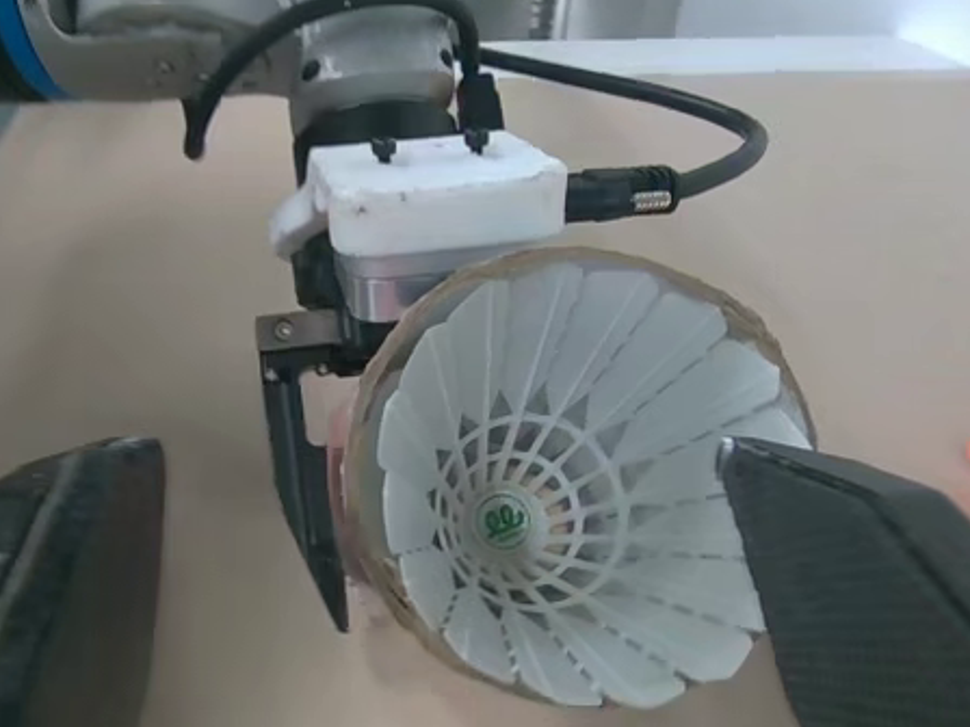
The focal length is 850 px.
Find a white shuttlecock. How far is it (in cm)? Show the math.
Pixel: (592, 606)
Opposite edges: (530, 691), (635, 267)
Span in the image = sqrt((635 - 530)**2 + (691 - 267)**2) = 437 px
Actual span ~ 7.4 cm
Distance from the camera = focal length * actual span / span in the image = 850 * 7.4 / 437 = 14.4 cm
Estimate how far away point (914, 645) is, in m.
0.07
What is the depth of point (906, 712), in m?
0.07
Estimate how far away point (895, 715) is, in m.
0.07
